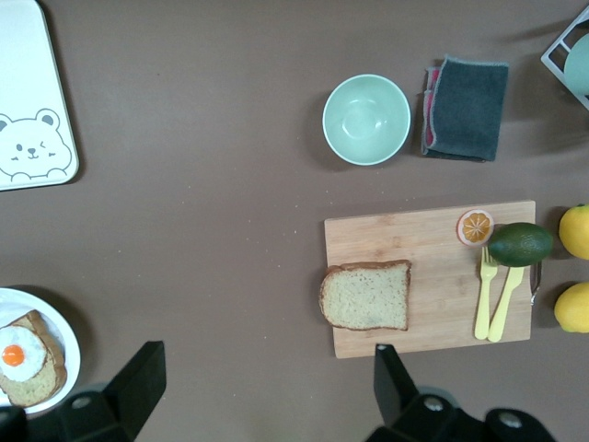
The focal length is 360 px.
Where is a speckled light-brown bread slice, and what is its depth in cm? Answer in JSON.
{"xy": [364, 295], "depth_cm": 55.9}
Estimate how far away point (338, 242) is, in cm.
56.1
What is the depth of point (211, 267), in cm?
58.0
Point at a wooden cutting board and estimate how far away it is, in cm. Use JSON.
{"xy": [420, 237], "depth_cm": 56.0}
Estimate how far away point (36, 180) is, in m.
0.55
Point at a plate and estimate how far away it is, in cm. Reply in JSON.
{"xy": [17, 303], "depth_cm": 57.8}
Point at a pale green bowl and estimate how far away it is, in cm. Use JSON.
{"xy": [366, 114], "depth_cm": 52.0}
